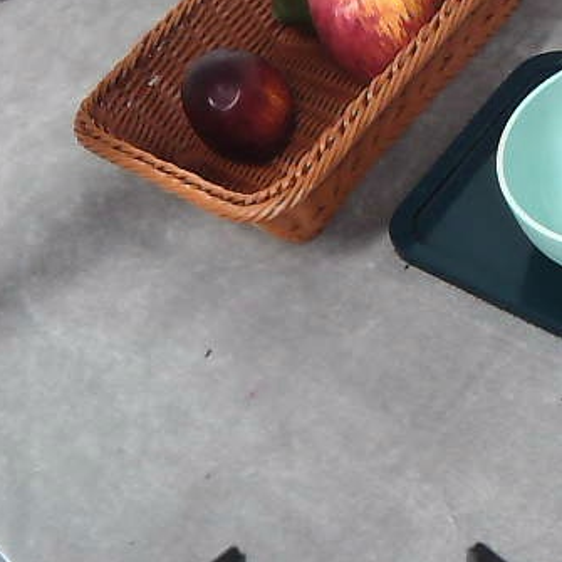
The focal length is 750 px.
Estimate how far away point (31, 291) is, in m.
0.501
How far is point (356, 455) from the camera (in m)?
0.367
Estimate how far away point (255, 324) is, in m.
0.429
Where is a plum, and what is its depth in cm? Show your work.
Position in the image: (239, 103)
Edges: (181, 86), (294, 124)
Size in the image = √((294 − 181)² + (124 − 86)²) = 119 px
Real size ≈ 7.0 cm
Depth = focal length × real size ÷ size in the image = 750 × 7.0 ÷ 119 = 44.1 cm
